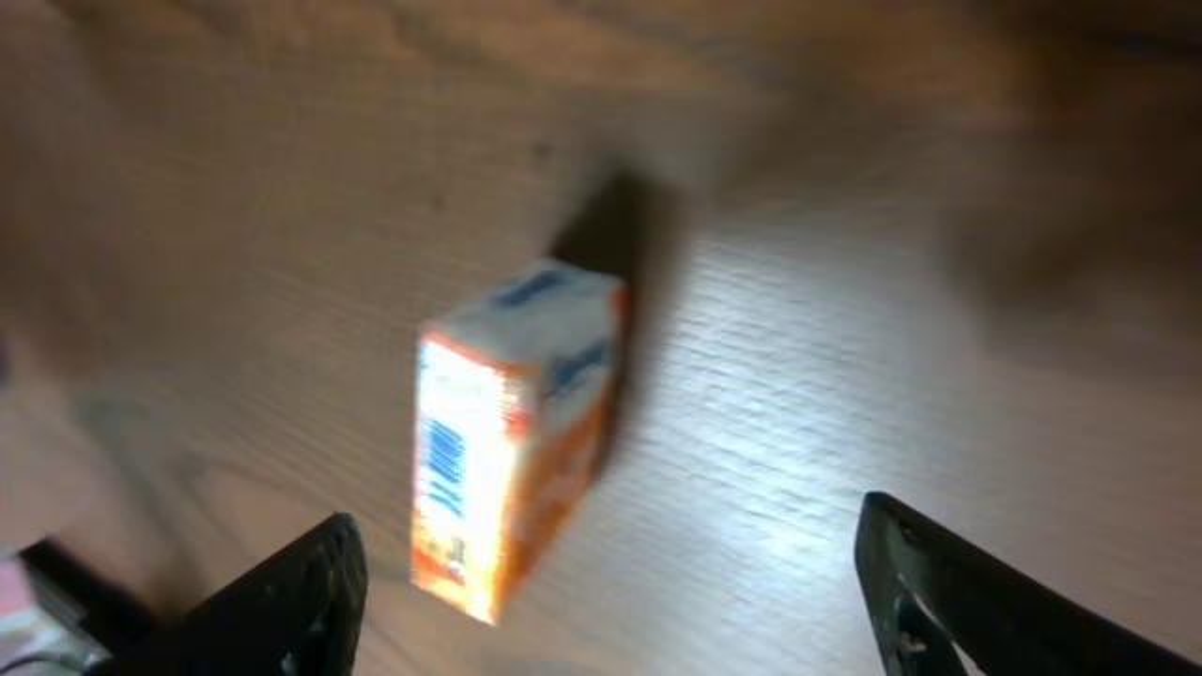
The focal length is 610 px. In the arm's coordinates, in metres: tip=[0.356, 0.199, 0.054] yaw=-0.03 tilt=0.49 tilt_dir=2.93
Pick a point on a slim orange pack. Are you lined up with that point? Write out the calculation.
Slim orange pack: at (519, 353)
Spot straight below the gripper: (720, 398)
Error right in the image ≈ -0.027 m
Error up in the image ≈ 0.022 m
Image right, in the arm's axes = (cos(yaw), sin(yaw)) = (cos(-0.03), sin(-0.03)) = (1.000, -0.030)
Image up, in the arm's axes = (-sin(yaw), cos(yaw)) = (0.030, 1.000)
Move = error right × image right + error up × image up = -0.027 × (1.000, -0.030) + 0.022 × (0.030, 1.000) = (-0.026, 0.023) m
Target = tip + move = (0.356, 0.199) + (-0.026, 0.023) = (0.330, 0.222) m
Length of the move = √((-0.026)² + 0.023²) = 0.035 m
Lined up (within 0.02 m)? 0.035 ≥ 0.02, so no
